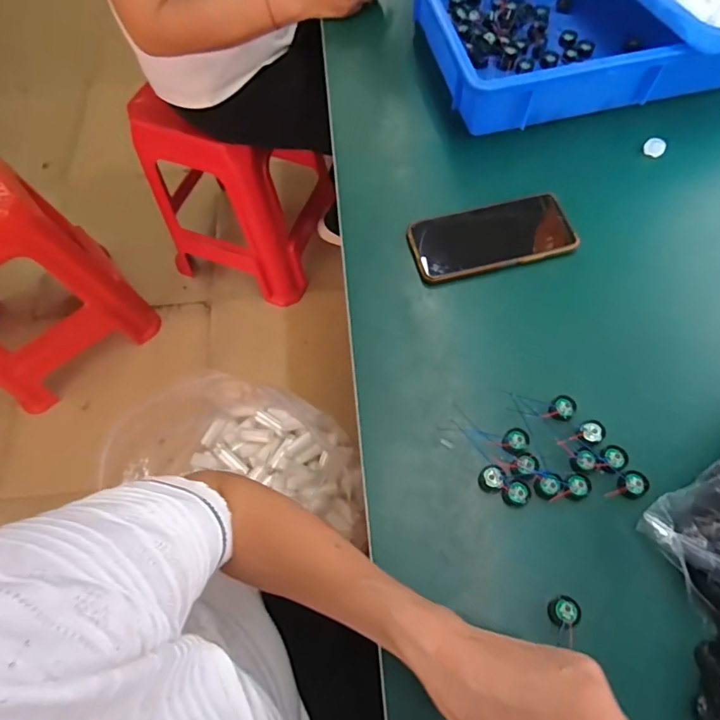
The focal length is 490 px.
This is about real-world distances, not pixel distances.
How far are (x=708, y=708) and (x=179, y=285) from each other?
4.415 feet

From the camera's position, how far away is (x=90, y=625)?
0.194m

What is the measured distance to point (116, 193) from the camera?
1.755 m

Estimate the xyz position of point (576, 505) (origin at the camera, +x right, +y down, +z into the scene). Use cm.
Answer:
(17.7, 11.9, 40.2)

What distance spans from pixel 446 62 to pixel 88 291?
0.949m

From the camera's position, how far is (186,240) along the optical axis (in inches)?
50.83

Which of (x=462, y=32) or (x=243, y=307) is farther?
(x=243, y=307)

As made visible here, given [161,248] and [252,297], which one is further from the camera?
[161,248]

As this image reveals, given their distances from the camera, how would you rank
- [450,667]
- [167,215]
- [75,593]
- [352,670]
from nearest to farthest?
1. [75,593]
2. [450,667]
3. [352,670]
4. [167,215]

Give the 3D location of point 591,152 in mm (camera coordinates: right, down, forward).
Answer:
(270, -242, 571)

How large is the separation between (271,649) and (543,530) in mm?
266

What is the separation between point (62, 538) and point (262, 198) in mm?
964

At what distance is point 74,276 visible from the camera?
1.110m

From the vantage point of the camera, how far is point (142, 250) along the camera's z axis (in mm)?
1778

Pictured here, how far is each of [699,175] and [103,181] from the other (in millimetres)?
1796

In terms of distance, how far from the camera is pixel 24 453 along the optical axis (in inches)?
46.11

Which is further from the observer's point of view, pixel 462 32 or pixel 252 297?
pixel 252 297

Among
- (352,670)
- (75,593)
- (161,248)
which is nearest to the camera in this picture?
(75,593)

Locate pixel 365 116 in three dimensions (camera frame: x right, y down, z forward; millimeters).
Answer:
(7, -297, 598)

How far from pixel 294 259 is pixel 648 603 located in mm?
1048

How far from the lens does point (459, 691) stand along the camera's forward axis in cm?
25.6

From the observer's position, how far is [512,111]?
1.781ft

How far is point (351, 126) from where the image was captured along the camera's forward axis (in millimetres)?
587
